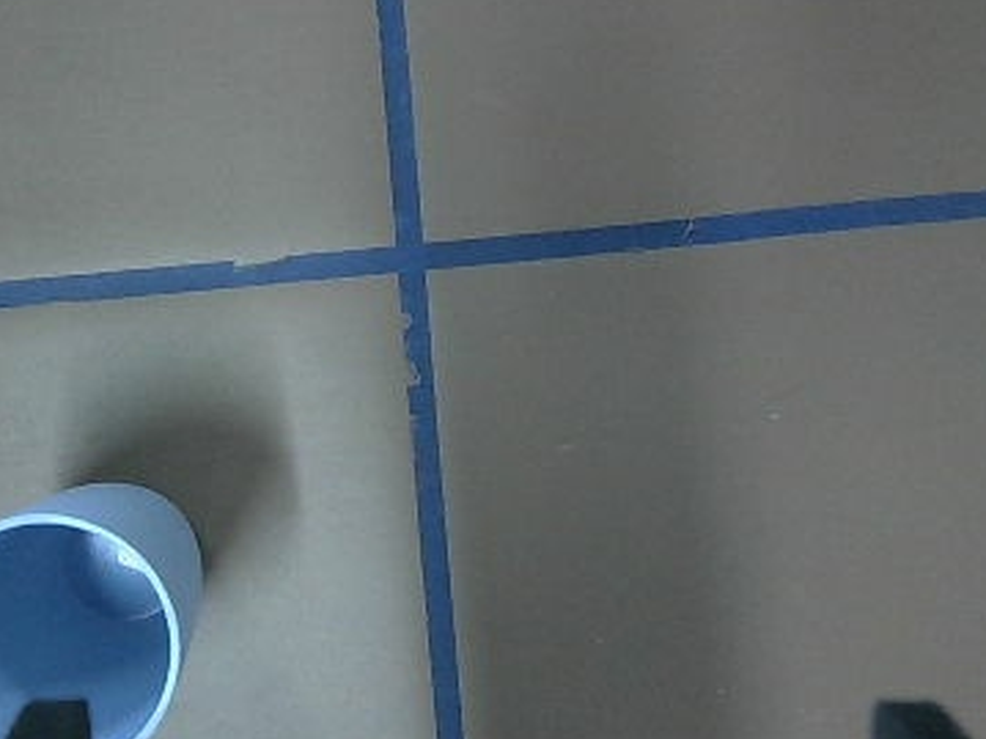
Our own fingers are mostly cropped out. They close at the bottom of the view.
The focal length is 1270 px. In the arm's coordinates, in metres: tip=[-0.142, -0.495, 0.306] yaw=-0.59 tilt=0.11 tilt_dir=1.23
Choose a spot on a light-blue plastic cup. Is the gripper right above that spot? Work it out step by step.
Light-blue plastic cup: pixel (70, 600)
Spot straight below the gripper: (437, 425)
Error right in the picture ≈ -0.136 m
Error up in the picture ≈ -0.061 m
Picture right, in the arm's axes = (cos(yaw), sin(yaw)) = (cos(-0.59), sin(-0.59)) = (0.831, -0.556)
Picture up, in the arm's axes = (-sin(yaw), cos(yaw)) = (0.556, 0.831)
Move = error right × picture right + error up × picture up = -0.136 × (0.831, -0.556) + (-0.061) × (0.556, 0.831) = (-0.147, 0.025) m
New position = tip + move = (-0.142, -0.495) + (-0.147, 0.025) = (-0.289, -0.470) m
Length of the move = √((-0.147)² + 0.025²) = 0.149 m
Lined up (within 0.02 m)? 0.149 ≥ 0.02, so no
